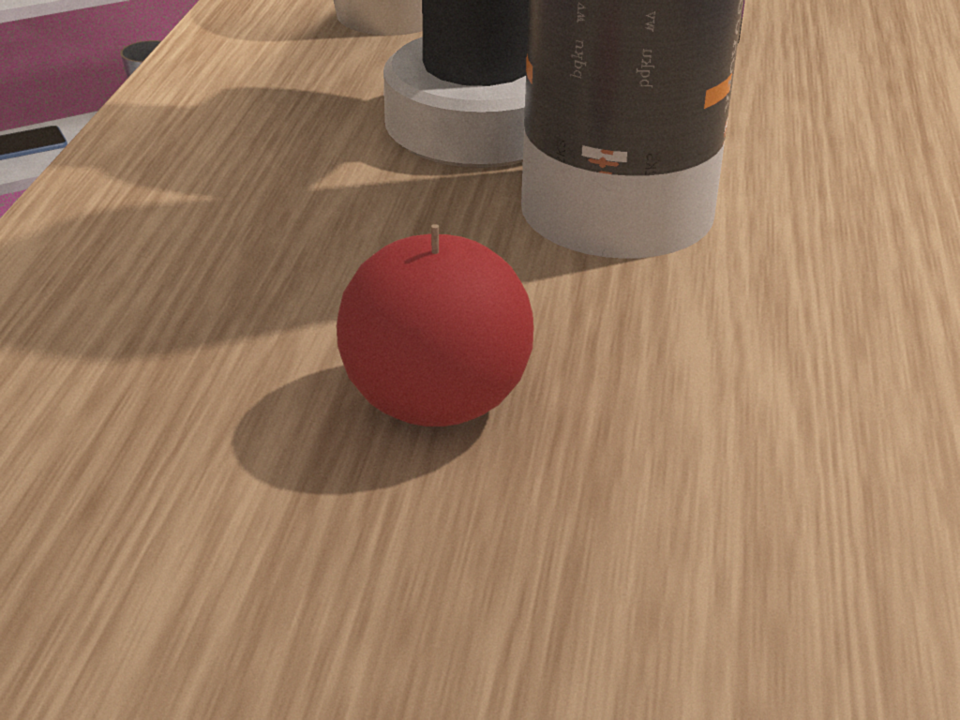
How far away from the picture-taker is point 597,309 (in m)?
0.557

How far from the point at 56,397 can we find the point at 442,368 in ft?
0.500

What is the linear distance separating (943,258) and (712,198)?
0.103 meters

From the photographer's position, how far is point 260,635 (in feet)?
1.349

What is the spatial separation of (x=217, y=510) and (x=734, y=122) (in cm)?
36.9

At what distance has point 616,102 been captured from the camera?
549 mm

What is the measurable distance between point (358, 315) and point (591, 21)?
16.0cm

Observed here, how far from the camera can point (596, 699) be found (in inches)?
15.48

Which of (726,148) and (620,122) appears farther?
(726,148)

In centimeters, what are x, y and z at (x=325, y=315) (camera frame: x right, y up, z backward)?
(-6.2, 1.8, -55.1)

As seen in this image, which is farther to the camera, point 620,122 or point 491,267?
point 620,122

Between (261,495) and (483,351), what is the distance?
0.090 meters

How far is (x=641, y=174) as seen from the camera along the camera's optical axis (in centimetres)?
56.7

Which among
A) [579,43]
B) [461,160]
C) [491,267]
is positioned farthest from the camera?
[461,160]

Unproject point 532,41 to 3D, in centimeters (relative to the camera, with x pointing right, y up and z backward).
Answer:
(2.2, 13.2, -56.6)

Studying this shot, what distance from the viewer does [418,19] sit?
78.2 centimetres

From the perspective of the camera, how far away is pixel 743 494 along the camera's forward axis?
1.531 feet

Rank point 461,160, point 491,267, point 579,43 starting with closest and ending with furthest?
1. point 491,267
2. point 579,43
3. point 461,160

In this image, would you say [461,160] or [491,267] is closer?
[491,267]

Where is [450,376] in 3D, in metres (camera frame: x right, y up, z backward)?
(-0.010, -0.005, -0.457)

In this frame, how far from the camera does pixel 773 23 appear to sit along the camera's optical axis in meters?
0.807

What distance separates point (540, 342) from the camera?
0.538 m

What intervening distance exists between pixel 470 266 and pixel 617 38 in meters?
0.129
